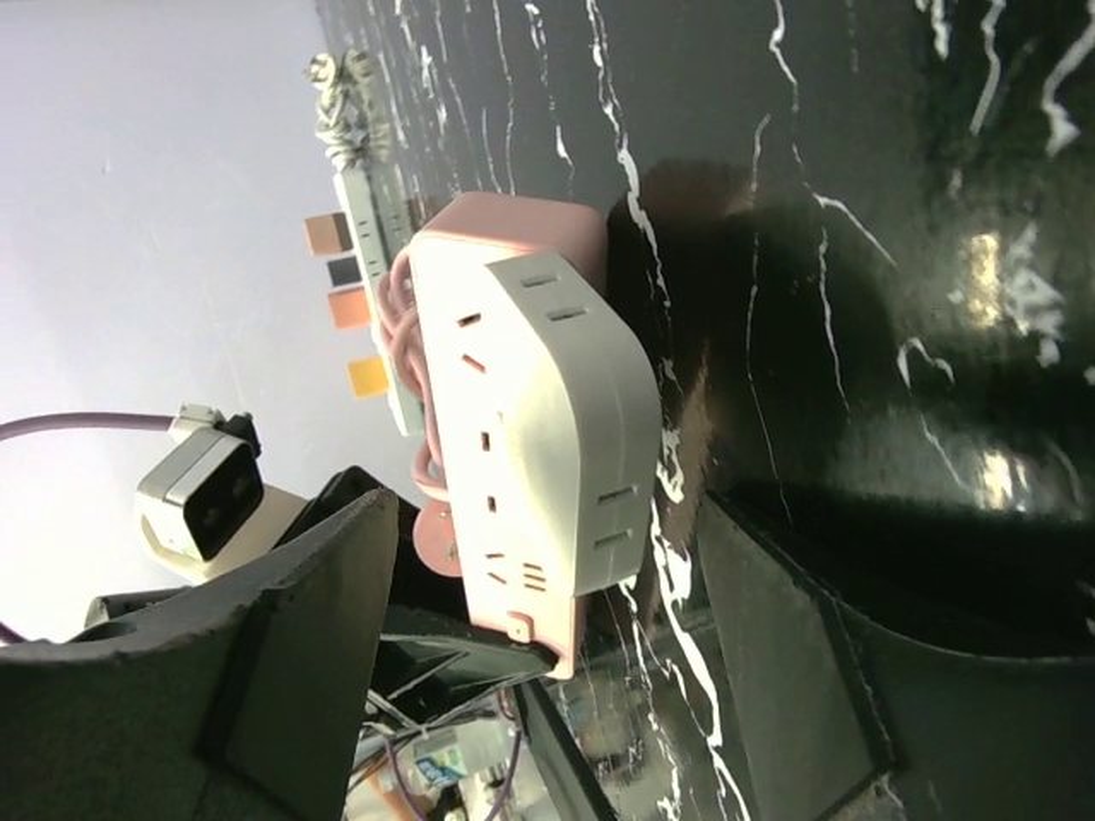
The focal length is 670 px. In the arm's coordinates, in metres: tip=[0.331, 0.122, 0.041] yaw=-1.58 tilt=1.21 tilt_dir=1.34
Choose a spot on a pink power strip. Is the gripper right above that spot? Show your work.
Pink power strip: pixel (548, 428)
Spot straight below the gripper: (546, 505)
Gap right in the image ≈ -0.001 m
Gap up in the image ≈ 0.021 m
Image right, in the arm's axes = (cos(yaw), sin(yaw)) = (cos(-1.58), sin(-1.58)) = (-0.009, -1.000)
Image up, in the arm's axes = (-sin(yaw), cos(yaw)) = (1.000, -0.009)
Move = gap right · image right + gap up · image up = -0.001 · (-0.009, -1.000) + 0.021 · (1.000, -0.009) = (0.021, 0.001) m
New position = tip + move = (0.331, 0.122) + (0.021, 0.001) = (0.352, 0.123) m
Distance to move = √(0.021² + 0.001²) = 0.021 m
Lined up (within 0.02 m)? 0.021 ≥ 0.02, so no
